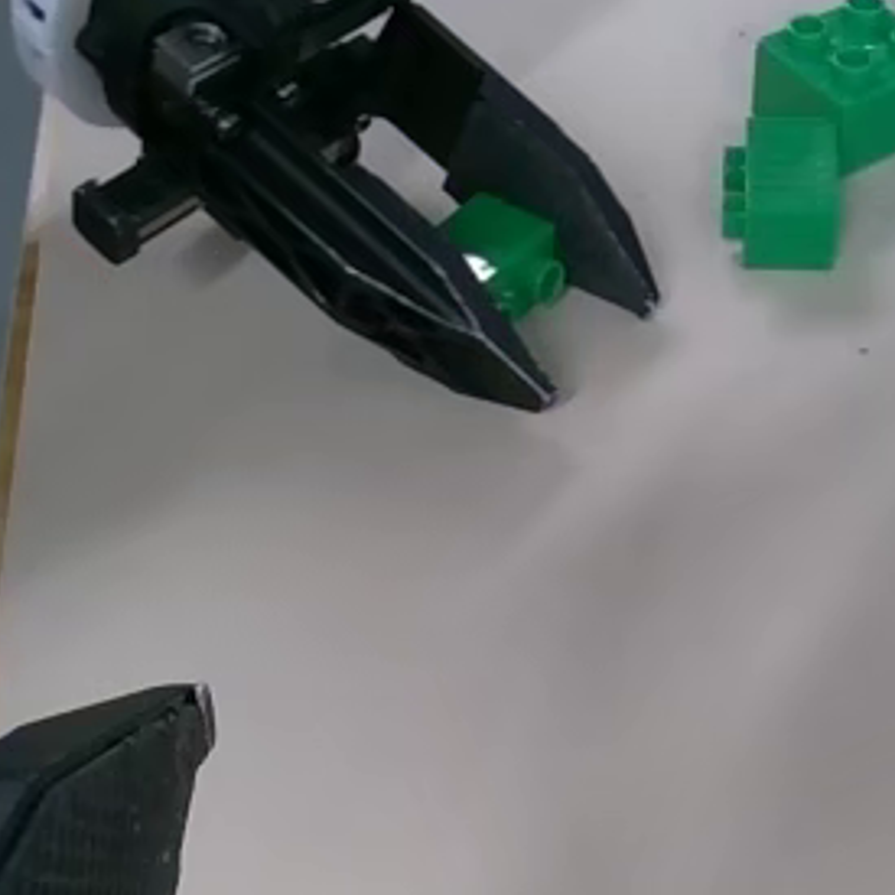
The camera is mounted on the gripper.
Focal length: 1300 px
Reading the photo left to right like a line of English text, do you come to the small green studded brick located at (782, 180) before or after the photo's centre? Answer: after
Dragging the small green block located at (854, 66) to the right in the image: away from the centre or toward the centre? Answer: away from the centre
